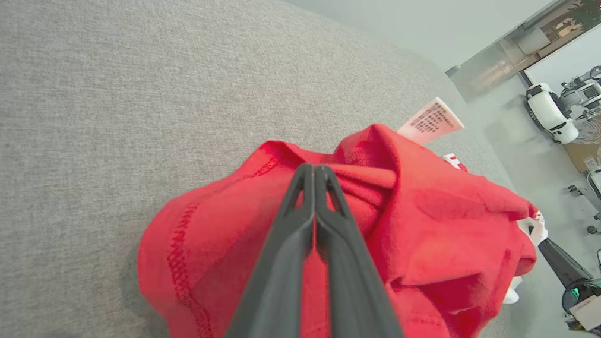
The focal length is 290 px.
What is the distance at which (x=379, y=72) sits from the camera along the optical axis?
0.370 m

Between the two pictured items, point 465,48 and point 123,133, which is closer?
point 123,133

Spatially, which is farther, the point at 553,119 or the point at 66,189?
the point at 553,119

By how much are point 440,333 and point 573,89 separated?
4.102 meters

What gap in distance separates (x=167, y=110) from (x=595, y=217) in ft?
13.110

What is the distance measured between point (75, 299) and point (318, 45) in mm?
294

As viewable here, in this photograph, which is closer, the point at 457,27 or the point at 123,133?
the point at 123,133

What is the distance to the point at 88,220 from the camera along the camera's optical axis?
4.94 inches

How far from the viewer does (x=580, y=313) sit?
301 millimetres

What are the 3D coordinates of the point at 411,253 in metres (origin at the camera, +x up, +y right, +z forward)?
(-0.040, 0.052, 0.138)

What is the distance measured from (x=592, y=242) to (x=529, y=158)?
0.953m

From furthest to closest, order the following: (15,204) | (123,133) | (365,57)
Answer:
(365,57)
(123,133)
(15,204)

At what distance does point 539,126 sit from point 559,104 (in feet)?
1.090

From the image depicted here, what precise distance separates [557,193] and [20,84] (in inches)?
128.02

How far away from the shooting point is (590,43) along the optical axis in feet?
9.836

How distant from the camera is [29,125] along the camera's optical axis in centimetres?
12.6

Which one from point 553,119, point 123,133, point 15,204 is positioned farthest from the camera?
point 553,119

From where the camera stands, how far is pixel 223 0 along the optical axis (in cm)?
25.5

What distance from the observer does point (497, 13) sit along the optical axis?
2.812 feet

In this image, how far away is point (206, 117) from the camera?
0.182 meters

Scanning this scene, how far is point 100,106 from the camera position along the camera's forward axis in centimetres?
14.7

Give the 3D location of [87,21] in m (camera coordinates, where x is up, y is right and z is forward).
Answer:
(0.086, -0.125, 0.164)

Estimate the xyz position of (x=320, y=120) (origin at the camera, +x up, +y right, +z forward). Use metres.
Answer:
(0.041, 0.017, 0.248)
